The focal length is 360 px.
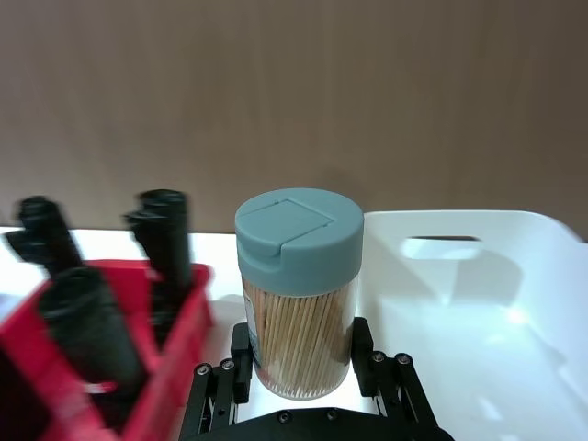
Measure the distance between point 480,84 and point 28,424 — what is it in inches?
21.21

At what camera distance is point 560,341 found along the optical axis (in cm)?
32.1

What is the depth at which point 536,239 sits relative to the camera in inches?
13.55

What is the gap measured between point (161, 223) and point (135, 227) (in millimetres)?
24

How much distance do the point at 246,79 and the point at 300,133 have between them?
0.09 m

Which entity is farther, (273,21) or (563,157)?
(563,157)

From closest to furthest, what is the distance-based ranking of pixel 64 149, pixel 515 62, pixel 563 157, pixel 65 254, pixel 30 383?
pixel 30 383
pixel 65 254
pixel 515 62
pixel 563 157
pixel 64 149

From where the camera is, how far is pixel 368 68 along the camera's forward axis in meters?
0.40

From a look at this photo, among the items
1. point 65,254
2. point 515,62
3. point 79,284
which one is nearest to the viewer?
point 79,284

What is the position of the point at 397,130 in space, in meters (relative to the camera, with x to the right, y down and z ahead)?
(0.126, -0.110, 0.436)

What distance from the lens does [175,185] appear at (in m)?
0.53

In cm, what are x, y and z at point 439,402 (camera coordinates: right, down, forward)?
(12.9, 16.0, 31.5)

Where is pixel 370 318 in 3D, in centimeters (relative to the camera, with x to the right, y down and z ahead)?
(8.5, 10.6, 39.5)

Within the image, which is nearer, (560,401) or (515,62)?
(560,401)

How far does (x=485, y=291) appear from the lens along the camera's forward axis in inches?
15.31

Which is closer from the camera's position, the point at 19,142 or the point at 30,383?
the point at 30,383

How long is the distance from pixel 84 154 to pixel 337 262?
52.4 cm

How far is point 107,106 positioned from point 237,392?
1.505 ft

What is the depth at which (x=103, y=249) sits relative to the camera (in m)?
0.55

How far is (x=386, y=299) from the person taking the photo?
41.1 centimetres

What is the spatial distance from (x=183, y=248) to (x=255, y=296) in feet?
0.72

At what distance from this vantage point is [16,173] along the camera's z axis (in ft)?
1.80

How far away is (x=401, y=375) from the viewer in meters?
0.13
